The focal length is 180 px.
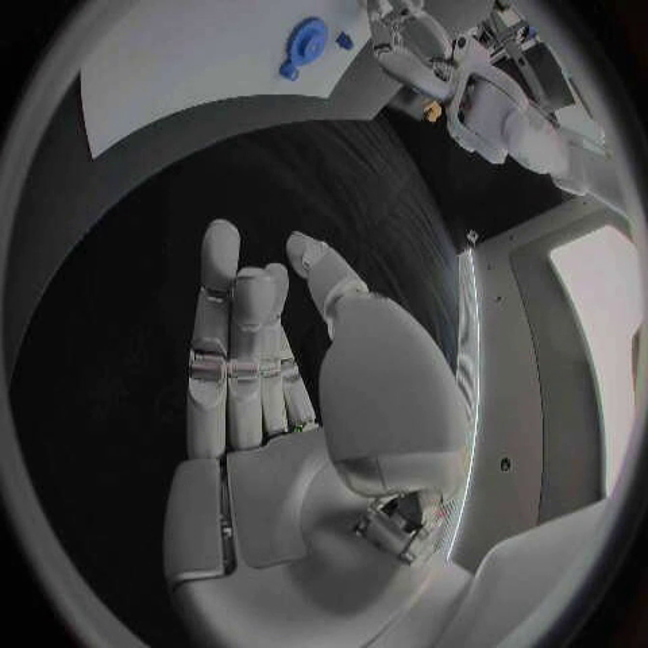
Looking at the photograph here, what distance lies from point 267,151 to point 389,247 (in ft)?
2.583

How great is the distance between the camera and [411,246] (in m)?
1.223

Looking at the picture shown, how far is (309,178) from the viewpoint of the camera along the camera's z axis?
29.84 inches

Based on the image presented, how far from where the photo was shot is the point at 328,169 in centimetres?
84.9

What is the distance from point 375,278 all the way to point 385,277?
91 mm

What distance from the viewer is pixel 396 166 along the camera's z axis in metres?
1.463

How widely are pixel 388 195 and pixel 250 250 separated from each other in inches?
45.02

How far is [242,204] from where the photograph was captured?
1.809 feet

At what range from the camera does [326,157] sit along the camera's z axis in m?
0.862

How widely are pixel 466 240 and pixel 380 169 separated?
2096 mm

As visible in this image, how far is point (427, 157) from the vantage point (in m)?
1.849

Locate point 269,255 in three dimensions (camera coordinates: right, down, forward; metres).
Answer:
(-0.162, -0.179, 0.581)

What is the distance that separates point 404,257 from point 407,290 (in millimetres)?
209

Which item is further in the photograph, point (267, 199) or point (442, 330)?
point (442, 330)

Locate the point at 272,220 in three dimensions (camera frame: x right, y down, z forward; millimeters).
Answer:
(-166, -295, 608)

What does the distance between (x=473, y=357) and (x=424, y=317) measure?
823 millimetres

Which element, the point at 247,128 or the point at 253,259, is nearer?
the point at 247,128

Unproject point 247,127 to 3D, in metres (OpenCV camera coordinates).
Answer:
(-0.108, -0.242, 0.208)

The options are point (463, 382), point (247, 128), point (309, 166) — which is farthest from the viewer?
point (463, 382)

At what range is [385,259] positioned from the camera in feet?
3.180

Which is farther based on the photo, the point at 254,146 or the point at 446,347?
the point at 446,347

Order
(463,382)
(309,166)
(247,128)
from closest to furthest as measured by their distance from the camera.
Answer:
(247,128) < (309,166) < (463,382)

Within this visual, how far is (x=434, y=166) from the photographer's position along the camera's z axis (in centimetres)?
187.6
